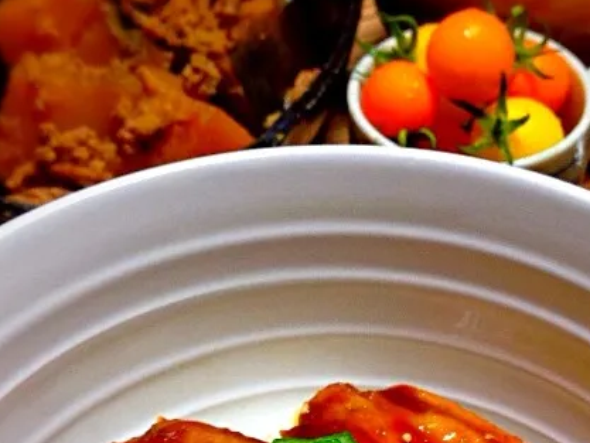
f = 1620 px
the orange cherry tomato at pixel column 470, row 55 broader than 2 inches
Write 1 for yes and 0 for no.
0
Work out how far the orange cherry tomato at pixel column 470, row 55 is from the camera's viewpoint. Answer in inches.
approx. 19.1 inches
Not the pixel distance, the real one: how far is the orange cherry tomato at pixel column 470, row 55 from the small white bowl at pixel column 579, row 133 (inches)?
approx. 1.6 inches
